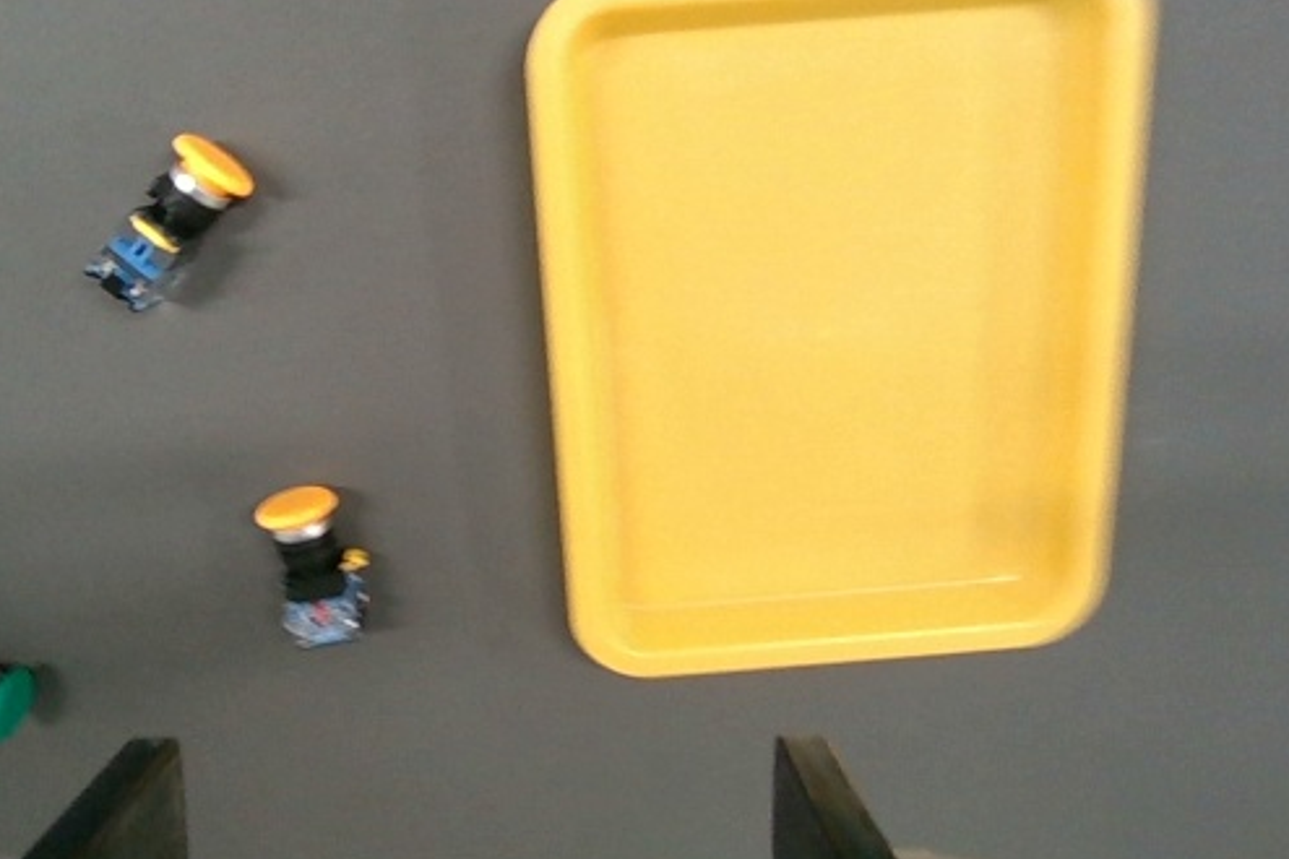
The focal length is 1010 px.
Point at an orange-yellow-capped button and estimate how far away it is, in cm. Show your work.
Location: (214, 167)
Edge pixels: (182, 135), (243, 196)
Size in the image = sqrt((243 - 182)**2 + (196 - 135)**2) = 86 px
Real size ~ 3.6 cm
Depth = focal length * real size / size in the image = 1010 * 3.6 / 86 = 42.3 cm
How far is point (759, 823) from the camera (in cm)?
57.0
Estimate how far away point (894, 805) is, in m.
0.567
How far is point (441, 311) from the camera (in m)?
0.487
